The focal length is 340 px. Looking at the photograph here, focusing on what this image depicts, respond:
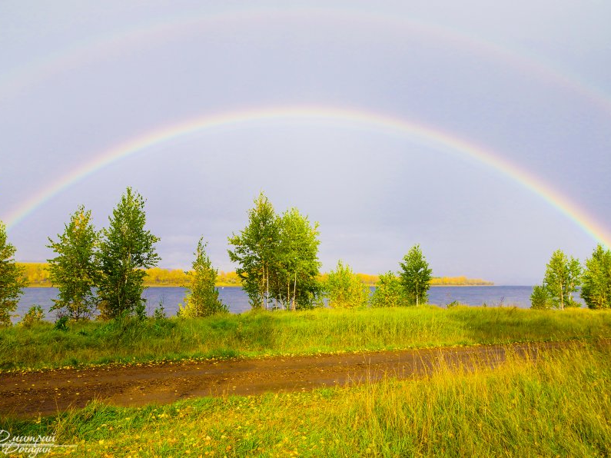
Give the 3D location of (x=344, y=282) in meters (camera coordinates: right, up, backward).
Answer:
(6.19, -8.50, -53.51)

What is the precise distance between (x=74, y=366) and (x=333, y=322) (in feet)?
38.8

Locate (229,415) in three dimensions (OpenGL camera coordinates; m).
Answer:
(-1.56, -3.84, -7.02)

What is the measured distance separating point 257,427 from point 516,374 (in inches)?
234

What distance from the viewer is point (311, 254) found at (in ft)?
119

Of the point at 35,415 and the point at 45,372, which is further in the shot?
the point at 45,372

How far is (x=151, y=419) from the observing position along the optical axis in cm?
680

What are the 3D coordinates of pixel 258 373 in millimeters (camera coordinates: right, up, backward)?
(-1530, -4744, -11189)

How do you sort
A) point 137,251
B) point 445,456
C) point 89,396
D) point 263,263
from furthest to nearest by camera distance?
point 263,263
point 137,251
point 89,396
point 445,456

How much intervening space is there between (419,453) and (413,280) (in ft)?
143

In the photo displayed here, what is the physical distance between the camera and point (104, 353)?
13.6 m

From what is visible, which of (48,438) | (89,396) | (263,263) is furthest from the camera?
(263,263)

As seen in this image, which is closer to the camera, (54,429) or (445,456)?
(445,456)

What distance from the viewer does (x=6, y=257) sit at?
33.5 meters

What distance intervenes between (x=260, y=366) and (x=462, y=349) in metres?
9.46

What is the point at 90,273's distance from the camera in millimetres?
26881

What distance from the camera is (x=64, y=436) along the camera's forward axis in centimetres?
607

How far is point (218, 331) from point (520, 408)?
13620 millimetres

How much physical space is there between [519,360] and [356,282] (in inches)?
1948

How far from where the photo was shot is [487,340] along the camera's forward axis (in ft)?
57.9

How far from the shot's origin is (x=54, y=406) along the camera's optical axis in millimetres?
7786

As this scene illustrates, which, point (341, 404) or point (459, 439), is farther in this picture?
point (341, 404)

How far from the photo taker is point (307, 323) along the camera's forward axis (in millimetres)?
18552
